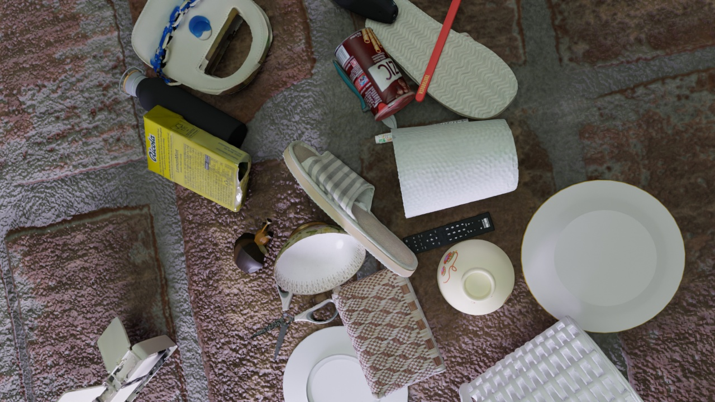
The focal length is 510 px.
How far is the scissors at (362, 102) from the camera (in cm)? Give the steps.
Edge pixels: (332, 63), (396, 126)
Real size parallel to the image plane ~ 14.4 cm
Apparent size = sqrt((396 - 332)**2 + (126 - 63)**2) = 90 px
Distance = focal length * real size / apparent size = 510 * 14.4 / 90 = 81.6 cm
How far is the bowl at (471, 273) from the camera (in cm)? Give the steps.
Edge pixels: (437, 277), (514, 277)
Real size parallel to the image plane ~ 11.6 cm
Apparent size = 514 - 437 = 77 px
Distance = focal length * real size / apparent size = 510 * 11.6 / 77 = 76.8 cm
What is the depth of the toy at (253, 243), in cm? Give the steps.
Edge pixels: (266, 218), (249, 273)
Real size parallel to the image plane ~ 9.4 cm
Apparent size = sqrt((266 - 249)**2 + (273 - 218)**2) = 58 px
Distance = focal length * real size / apparent size = 510 * 9.4 / 58 = 82.7 cm
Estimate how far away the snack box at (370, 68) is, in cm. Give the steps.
Edge pixels: (346, 38), (398, 111)
Real size parallel to the image plane ~ 13.4 cm
Apparent size = sqrt((398 - 346)**2 + (111 - 38)**2) = 90 px
Distance = focal length * real size / apparent size = 510 * 13.4 / 90 = 75.9 cm
